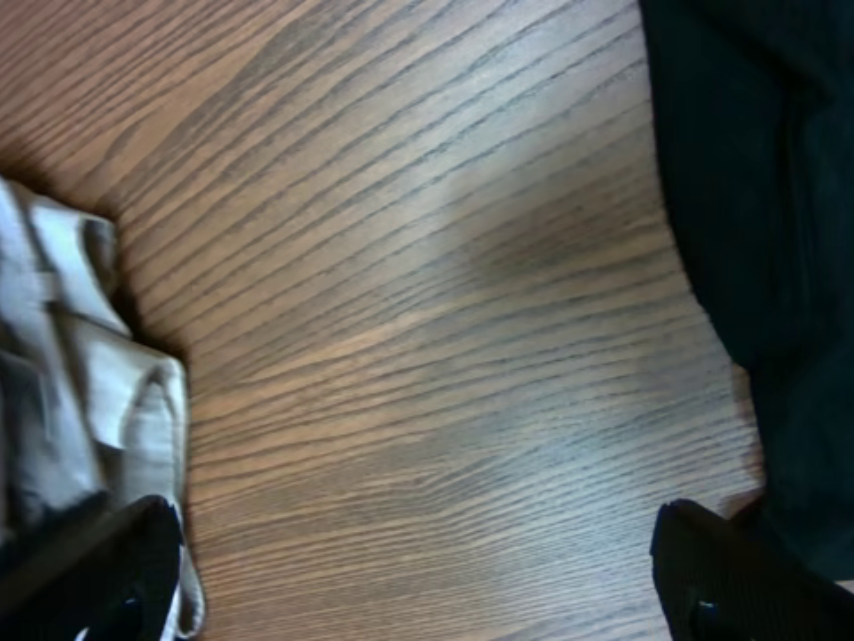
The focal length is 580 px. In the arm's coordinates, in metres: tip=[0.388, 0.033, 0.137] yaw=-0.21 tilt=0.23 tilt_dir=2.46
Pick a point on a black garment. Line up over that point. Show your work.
Black garment: pixel (821, 97)
Where the gripper would land: (491, 291)
Gap right in the picture ≈ 0.089 m
Gap up in the picture ≈ 0.071 m
Picture right, in the arm's axes = (cos(yaw), sin(yaw)) = (cos(-0.21), sin(-0.21)) = (0.978, -0.208)
Picture up, in the arm's axes = (-sin(yaw), cos(yaw)) = (0.208, 0.978)
Move = gap right × picture right + gap up × picture up = 0.089 × (0.978, -0.208) + 0.071 × (0.208, 0.978) = (0.102, 0.051) m
Target = tip + move = (0.388, 0.033) + (0.102, 0.051) = (0.490, 0.084) m
Distance to move = √(0.102² + 0.051²) = 0.114 m
Lined up already (within 0.02 m)? 0.114 ≥ 0.02, so no
